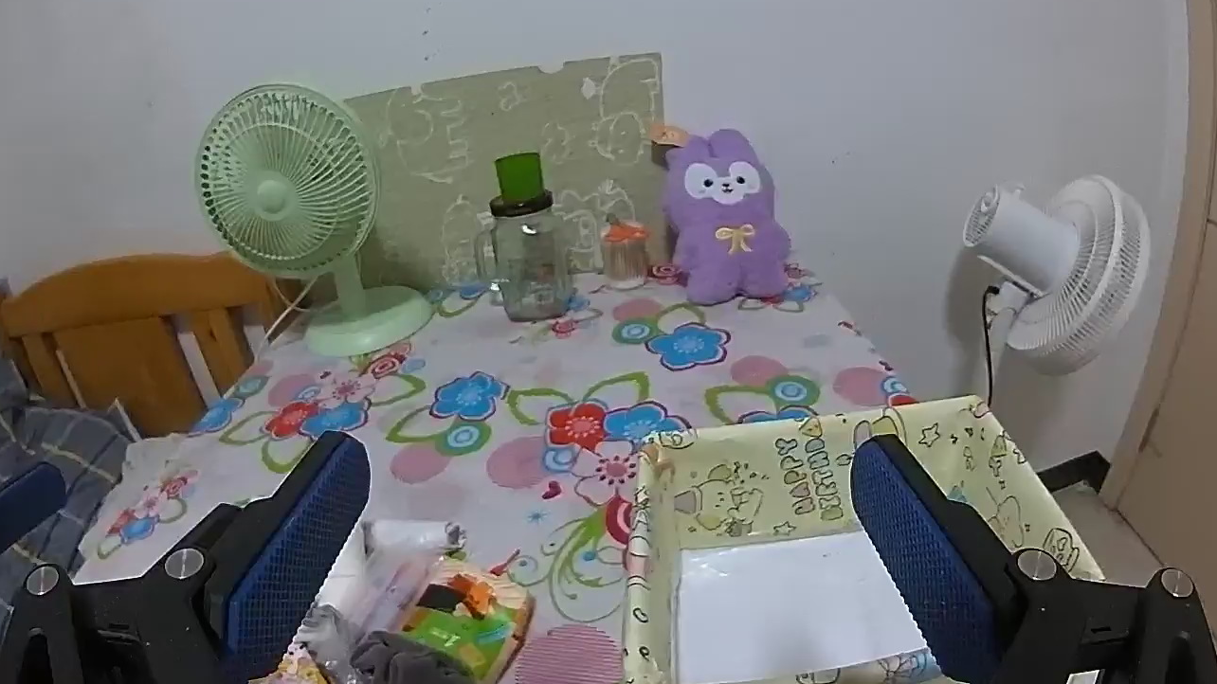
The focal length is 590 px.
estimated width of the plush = 12 cm
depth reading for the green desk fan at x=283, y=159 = 51 cm
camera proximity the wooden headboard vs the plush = the plush
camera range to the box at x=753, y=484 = 29 cm
